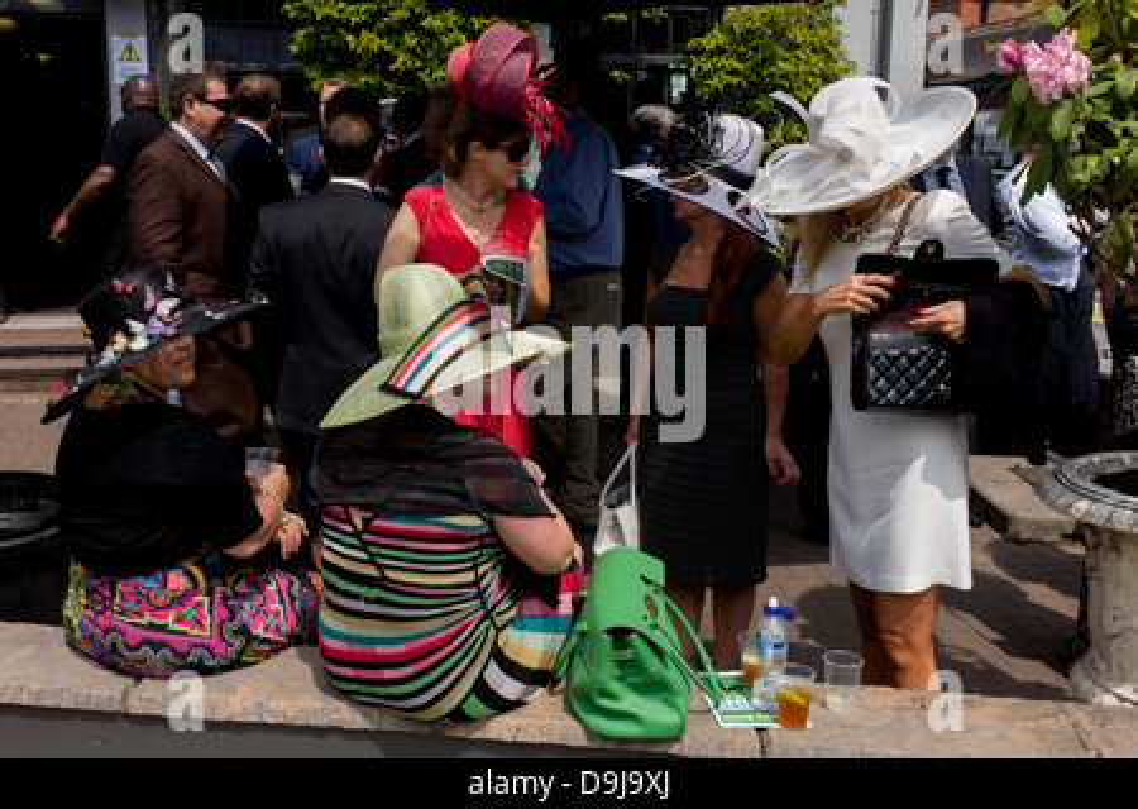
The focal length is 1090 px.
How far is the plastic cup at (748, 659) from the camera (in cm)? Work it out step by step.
Edges: (748, 629), (751, 689)
Real span ≈ 16.4 cm
Span in the image = √((751 - 748)² + (689 - 629)²) = 60 px
Depth = focal length × real span / span in the image = 1090 × 16.4 / 60 = 297.9 cm
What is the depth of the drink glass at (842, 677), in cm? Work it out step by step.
Edges: (842, 649), (842, 713)
Real span ≈ 17.5 cm
Span in the image = 713 - 649 = 64 px
Depth = focal length × real span / span in the image = 1090 × 17.5 / 64 = 298.0 cm
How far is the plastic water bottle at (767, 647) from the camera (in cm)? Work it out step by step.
Edges: (775, 596), (766, 711)
Real span ≈ 30.9 cm
Span in the image = √((775 - 766)² + (711 - 596)²) = 115 px
Depth = focal length × real span / span in the image = 1090 × 30.9 / 115 = 292.9 cm
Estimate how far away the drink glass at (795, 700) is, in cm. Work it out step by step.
Edges: (798, 663), (788, 729)
Real span ≈ 16.9 cm
Span in the image = √((798 - 788)² + (729 - 663)²) = 67 px
Depth = focal length × real span / span in the image = 1090 × 16.9 / 67 = 274.9 cm
